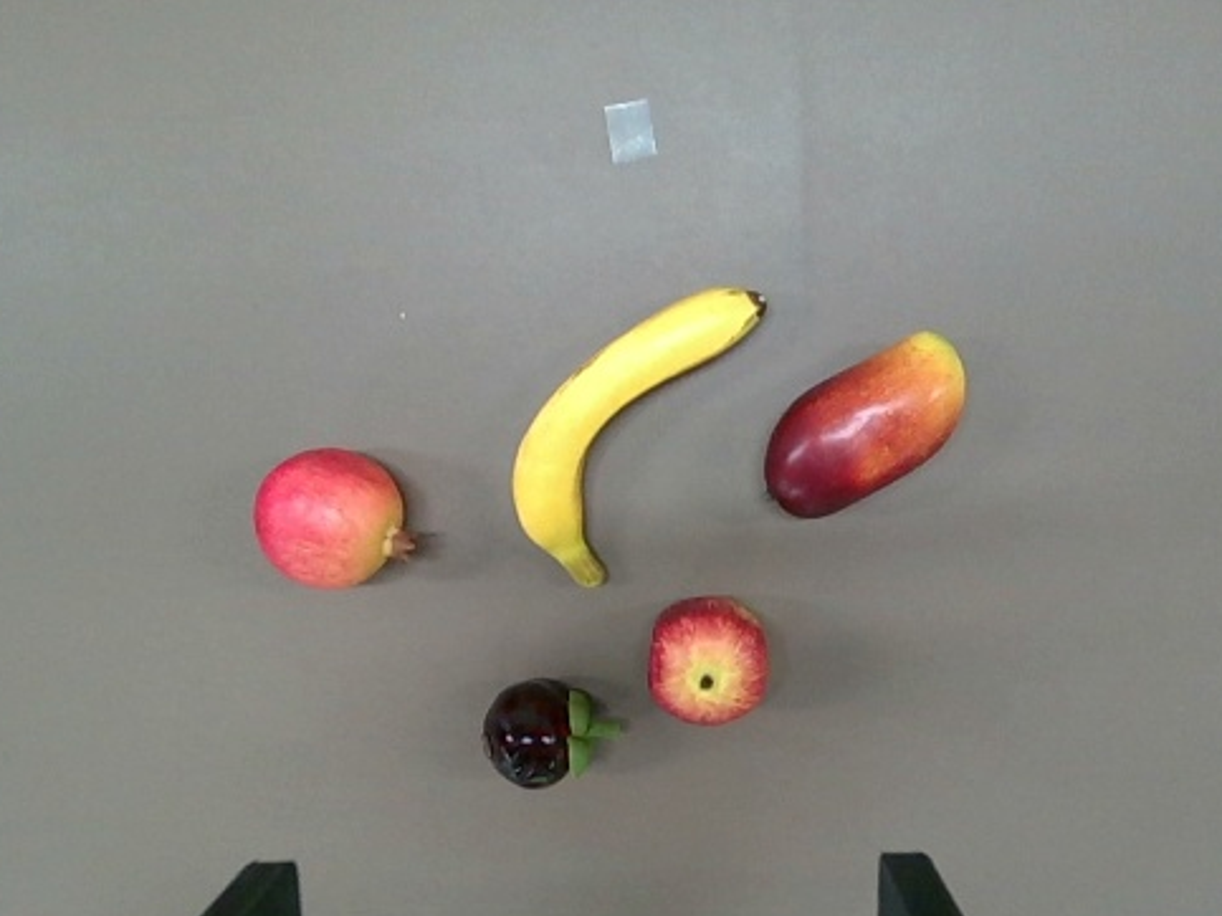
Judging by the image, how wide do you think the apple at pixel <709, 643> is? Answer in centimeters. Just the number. 6.5
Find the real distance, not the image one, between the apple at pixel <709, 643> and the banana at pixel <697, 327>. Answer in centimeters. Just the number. 17.0
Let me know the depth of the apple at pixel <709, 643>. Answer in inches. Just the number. 20.9
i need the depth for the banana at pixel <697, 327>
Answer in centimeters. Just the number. 52.2
